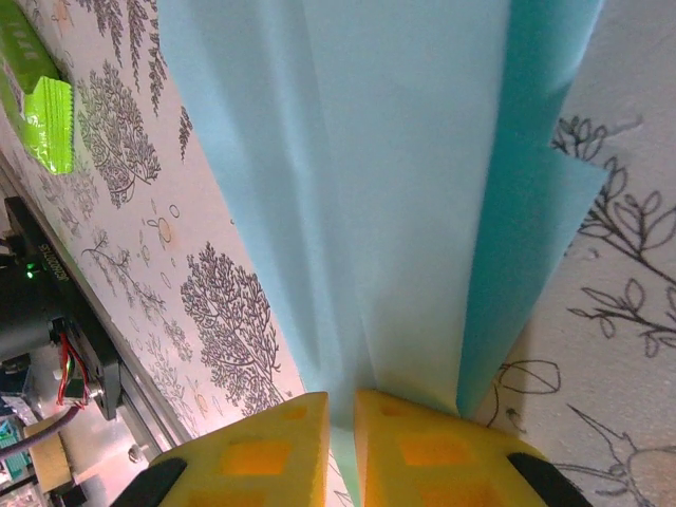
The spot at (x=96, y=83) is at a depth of 0.15 metres.
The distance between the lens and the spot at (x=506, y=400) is 0.07 metres.
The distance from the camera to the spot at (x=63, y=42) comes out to 0.16 metres.
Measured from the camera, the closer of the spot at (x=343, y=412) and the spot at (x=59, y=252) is the spot at (x=343, y=412).
